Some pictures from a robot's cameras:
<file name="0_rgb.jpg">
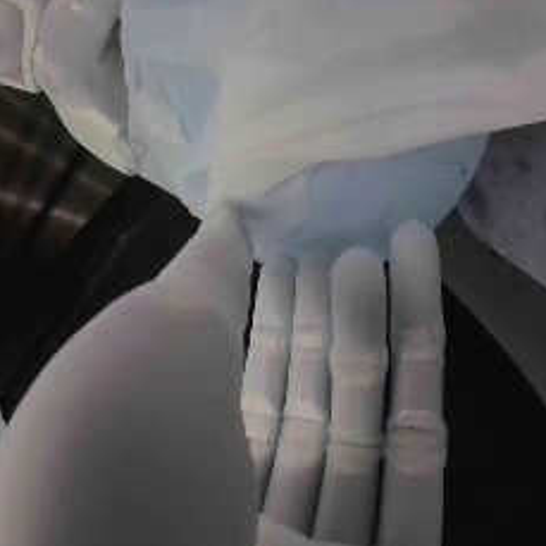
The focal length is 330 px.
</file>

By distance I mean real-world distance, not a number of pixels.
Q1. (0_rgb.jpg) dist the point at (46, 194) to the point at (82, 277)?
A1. 12.7 inches

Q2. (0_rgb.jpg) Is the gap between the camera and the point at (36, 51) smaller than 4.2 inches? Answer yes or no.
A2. No

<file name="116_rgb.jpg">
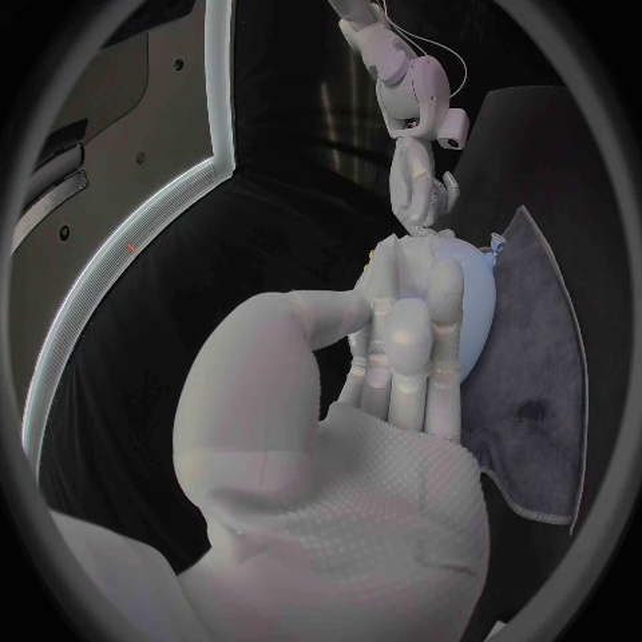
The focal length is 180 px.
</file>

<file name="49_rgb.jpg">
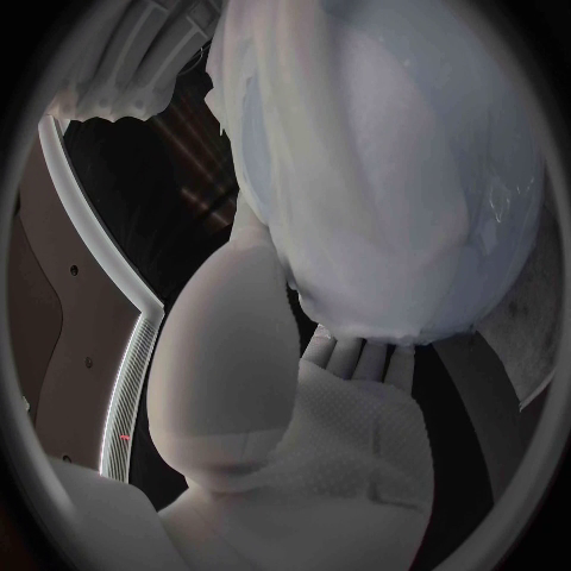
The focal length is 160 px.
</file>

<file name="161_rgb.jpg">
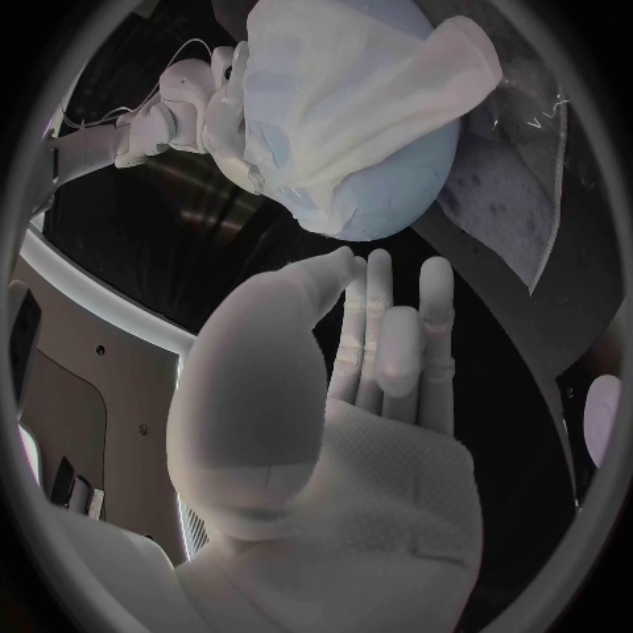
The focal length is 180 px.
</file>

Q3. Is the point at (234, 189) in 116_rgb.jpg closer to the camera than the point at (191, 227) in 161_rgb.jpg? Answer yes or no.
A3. No

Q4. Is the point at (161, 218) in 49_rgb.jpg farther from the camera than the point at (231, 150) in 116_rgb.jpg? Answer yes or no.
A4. No

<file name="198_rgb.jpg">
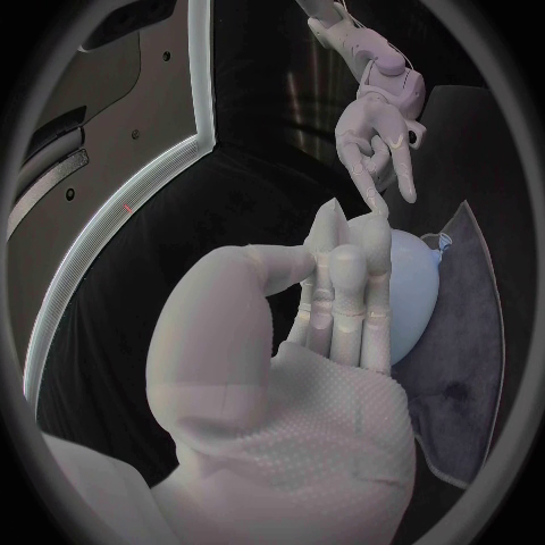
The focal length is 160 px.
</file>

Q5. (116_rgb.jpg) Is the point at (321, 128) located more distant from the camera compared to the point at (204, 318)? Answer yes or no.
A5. Yes

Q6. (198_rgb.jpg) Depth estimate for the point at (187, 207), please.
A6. 41.0 inches

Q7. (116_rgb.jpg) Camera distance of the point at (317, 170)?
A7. 44.4 inches

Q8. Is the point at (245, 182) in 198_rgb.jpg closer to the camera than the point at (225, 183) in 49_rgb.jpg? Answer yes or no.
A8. No

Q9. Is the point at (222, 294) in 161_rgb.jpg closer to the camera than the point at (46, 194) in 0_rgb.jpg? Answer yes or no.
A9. No

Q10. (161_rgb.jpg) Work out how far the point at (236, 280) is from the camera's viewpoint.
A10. 51.3 inches

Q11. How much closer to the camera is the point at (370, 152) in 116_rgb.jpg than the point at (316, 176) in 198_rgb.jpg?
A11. 8.7 inches

